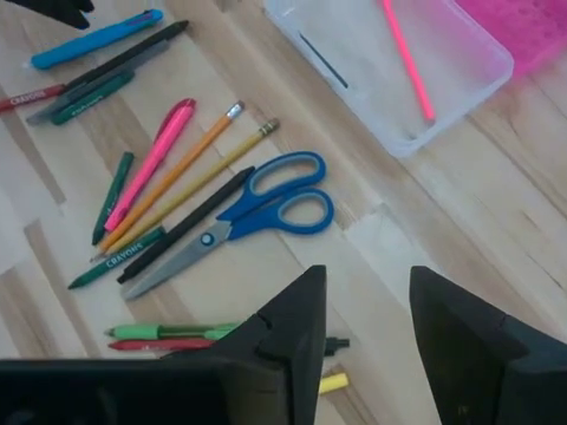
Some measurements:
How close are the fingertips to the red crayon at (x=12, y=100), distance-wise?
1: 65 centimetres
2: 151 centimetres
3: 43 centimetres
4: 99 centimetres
3
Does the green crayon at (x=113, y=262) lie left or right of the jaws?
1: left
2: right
1
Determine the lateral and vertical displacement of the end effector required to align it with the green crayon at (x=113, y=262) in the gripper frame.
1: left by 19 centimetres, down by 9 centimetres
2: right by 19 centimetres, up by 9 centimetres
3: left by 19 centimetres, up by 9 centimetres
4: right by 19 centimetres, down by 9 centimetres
1
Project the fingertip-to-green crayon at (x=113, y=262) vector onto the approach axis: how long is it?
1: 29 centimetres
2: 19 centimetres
2
